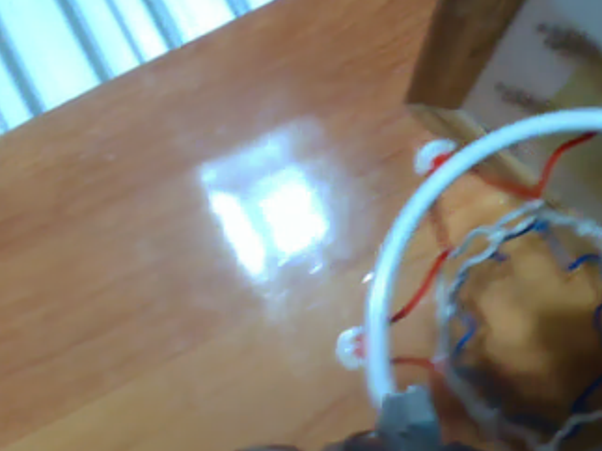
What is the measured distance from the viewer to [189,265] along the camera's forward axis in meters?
0.510

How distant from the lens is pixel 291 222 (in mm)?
506

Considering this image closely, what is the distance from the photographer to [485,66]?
387 mm

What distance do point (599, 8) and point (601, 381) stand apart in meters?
0.300

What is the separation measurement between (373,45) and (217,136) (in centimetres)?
10.9

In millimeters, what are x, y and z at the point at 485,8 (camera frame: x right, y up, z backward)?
(72, 85, -322)

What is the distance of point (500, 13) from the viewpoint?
322 mm

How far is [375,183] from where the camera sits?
19.77 inches

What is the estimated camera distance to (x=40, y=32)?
0.527 m

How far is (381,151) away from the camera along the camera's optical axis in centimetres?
50.3

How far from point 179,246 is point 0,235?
0.341 feet

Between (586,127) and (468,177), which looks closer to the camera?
(586,127)

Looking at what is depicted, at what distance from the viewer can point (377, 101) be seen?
0.504m

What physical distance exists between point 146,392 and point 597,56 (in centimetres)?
33.4

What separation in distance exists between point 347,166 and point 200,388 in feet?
0.513

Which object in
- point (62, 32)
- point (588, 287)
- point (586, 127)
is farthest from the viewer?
point (62, 32)

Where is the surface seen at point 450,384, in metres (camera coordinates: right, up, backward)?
(0.087, -0.093, -0.487)

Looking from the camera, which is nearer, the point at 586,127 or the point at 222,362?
the point at 586,127

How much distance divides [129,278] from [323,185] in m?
0.126

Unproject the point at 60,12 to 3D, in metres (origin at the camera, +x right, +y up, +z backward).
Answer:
(-0.143, 0.128, -0.527)

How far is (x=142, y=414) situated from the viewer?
1.672ft

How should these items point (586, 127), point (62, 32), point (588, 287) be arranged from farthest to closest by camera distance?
point (62, 32), point (588, 287), point (586, 127)

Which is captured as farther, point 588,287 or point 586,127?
point 588,287
